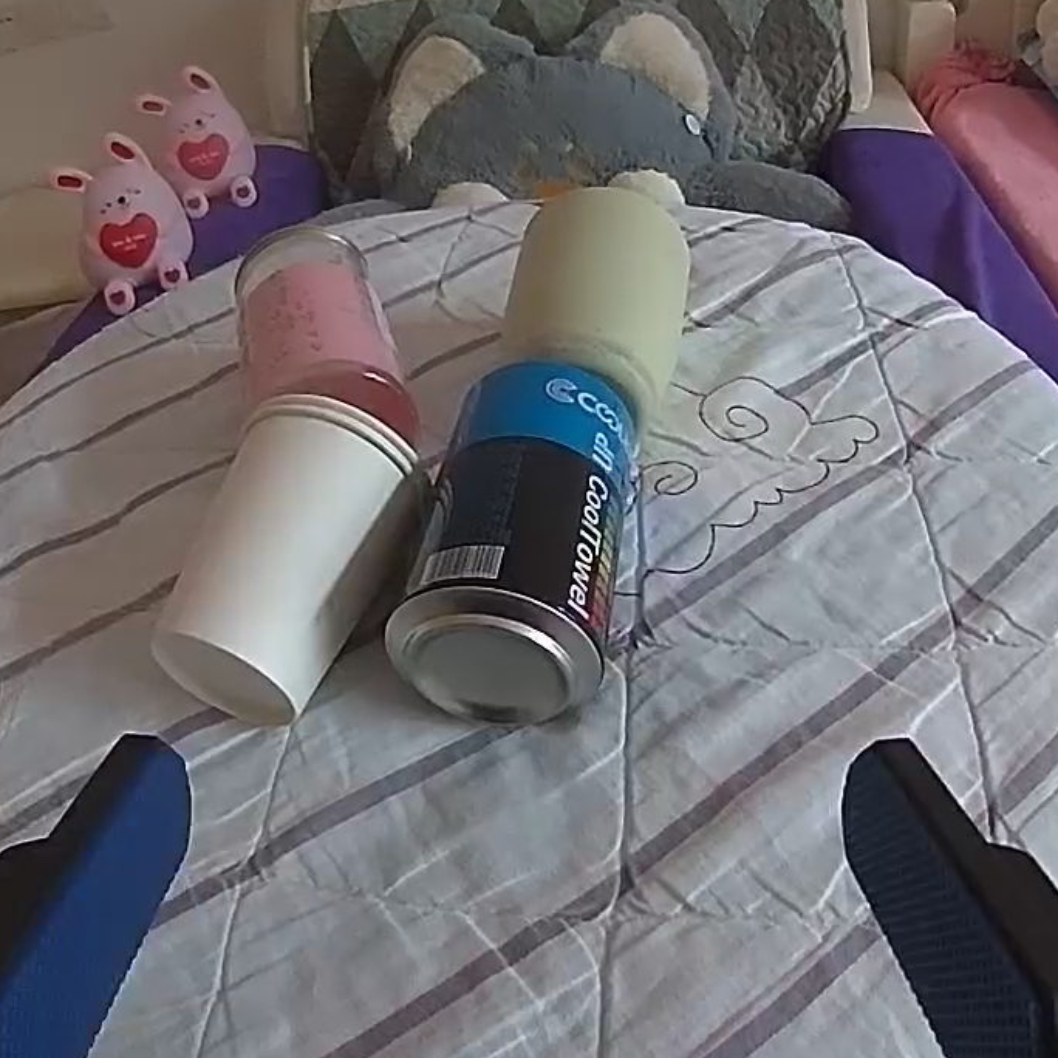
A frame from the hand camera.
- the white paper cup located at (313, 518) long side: 10.6 centimeters
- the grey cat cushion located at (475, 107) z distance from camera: 97.4 centimeters
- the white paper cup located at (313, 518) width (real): 6.0 centimeters
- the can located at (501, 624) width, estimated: 5.7 centimeters
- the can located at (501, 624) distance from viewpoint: 25.7 centimeters
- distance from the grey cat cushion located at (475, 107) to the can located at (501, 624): 85.2 centimeters
